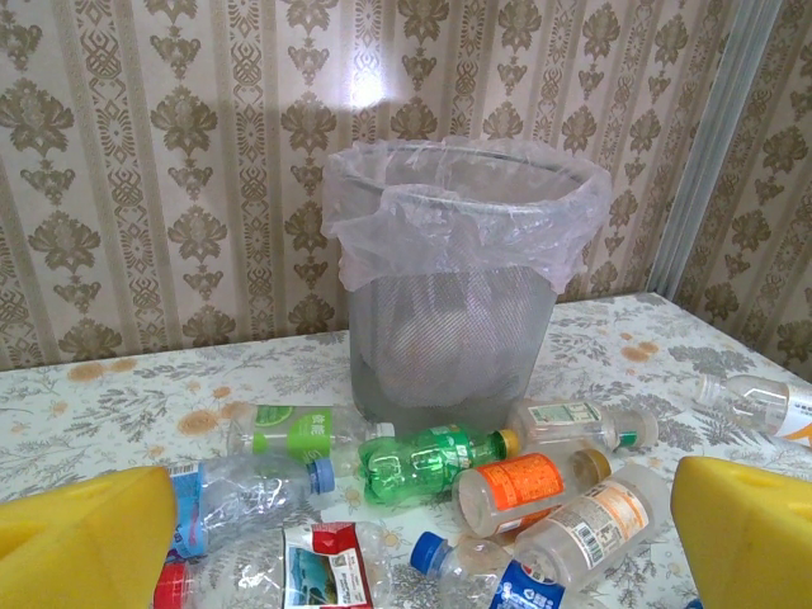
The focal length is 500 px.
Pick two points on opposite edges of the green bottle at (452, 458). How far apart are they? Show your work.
Actual size ~ 16.2 cm
Edge pixels: (362, 475), (520, 446)
Apparent size = sqrt((520 - 362)**2 + (475 - 446)**2) = 161 px
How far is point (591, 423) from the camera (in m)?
0.515
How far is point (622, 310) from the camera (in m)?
0.880
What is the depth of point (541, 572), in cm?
37.8
